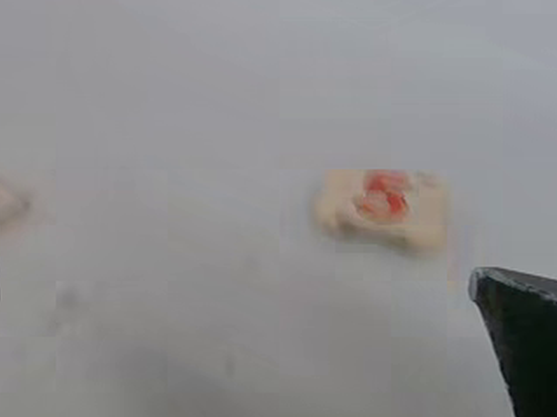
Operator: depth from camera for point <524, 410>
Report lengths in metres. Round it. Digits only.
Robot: 0.09
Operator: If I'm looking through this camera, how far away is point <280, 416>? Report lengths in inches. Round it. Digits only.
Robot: 6
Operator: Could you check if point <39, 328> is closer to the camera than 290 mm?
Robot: yep
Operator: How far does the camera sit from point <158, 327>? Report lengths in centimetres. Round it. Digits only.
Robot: 16
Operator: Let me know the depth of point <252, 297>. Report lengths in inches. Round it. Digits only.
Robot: 7
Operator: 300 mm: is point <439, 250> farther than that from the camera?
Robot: nope
